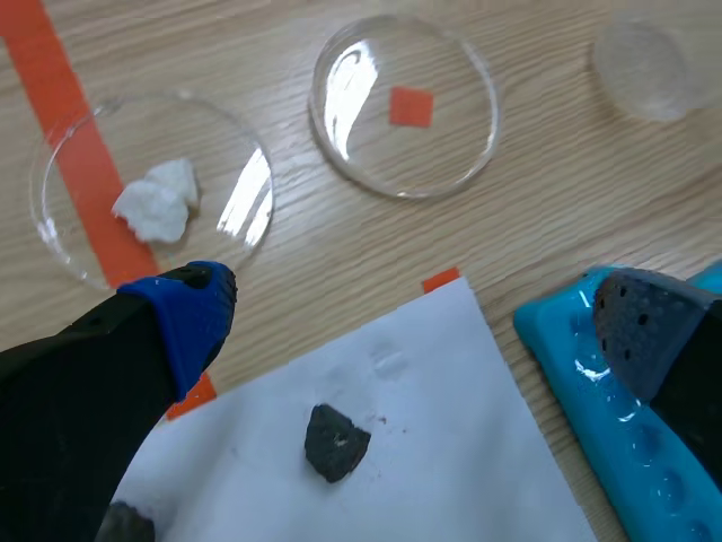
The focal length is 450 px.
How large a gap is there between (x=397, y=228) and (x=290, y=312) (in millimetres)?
63

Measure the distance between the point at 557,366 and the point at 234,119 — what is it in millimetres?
184

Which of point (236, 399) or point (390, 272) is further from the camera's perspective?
point (390, 272)

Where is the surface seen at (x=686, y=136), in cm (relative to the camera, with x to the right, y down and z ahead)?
(18.4, -8.2, 25.2)

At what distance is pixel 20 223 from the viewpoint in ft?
0.584

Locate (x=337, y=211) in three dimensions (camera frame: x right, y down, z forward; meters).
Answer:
(-0.013, -0.031, 0.204)

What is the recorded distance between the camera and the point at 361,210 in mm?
207

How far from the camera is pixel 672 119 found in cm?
25.2

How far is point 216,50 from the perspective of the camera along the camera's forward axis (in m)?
0.210

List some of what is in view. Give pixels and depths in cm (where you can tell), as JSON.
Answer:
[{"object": "white paper", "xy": [451, 474], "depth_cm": 18.9}, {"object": "clear cup", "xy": [654, 67]}, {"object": "blue rack", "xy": [581, 367], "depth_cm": 19.3}, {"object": "petri dish", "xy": [243, 169], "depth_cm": 20.0}]

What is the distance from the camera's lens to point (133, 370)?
0.081m

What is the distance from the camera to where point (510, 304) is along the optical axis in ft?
0.691

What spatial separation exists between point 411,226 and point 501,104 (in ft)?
0.287

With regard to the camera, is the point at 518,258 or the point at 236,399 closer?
the point at 236,399

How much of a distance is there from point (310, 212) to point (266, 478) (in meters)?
0.113

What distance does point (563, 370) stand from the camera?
0.193 meters

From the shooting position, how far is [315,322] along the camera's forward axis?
0.630ft

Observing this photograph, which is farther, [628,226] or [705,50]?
[705,50]
